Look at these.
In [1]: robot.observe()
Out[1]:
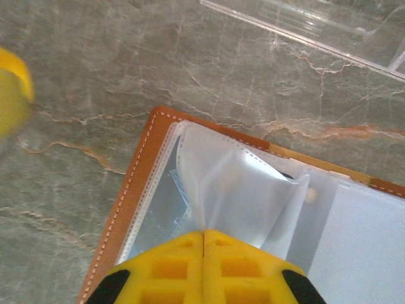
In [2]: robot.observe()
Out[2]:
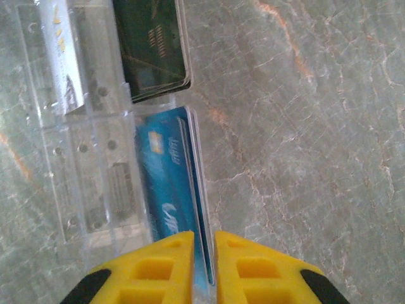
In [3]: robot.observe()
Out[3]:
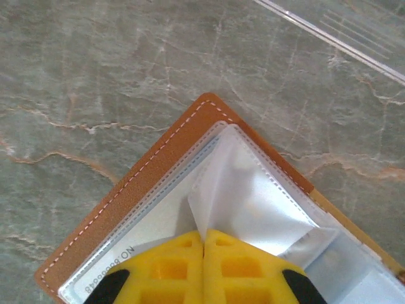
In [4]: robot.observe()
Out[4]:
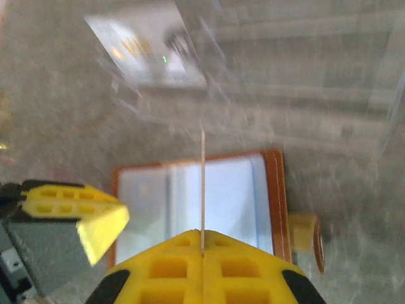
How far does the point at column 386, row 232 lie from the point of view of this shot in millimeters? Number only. 128
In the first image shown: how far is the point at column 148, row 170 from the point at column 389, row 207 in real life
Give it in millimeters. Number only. 104
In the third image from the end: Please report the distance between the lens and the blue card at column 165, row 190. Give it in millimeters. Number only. 131
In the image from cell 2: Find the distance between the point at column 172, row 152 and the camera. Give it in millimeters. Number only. 122
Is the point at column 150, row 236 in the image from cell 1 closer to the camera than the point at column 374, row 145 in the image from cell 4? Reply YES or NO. YES
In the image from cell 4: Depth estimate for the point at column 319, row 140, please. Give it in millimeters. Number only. 151
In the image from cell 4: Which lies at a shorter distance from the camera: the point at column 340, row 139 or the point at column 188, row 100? point at column 340, row 139
